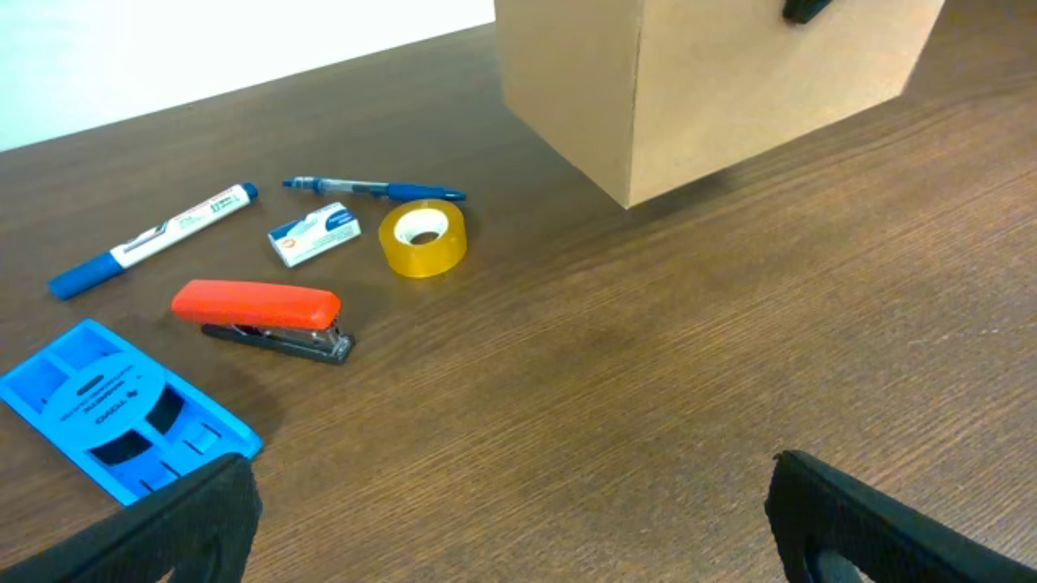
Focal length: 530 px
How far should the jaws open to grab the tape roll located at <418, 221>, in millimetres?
50 mm.
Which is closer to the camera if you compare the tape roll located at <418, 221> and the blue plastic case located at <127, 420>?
The blue plastic case.
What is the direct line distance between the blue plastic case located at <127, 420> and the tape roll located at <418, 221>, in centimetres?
18 cm.
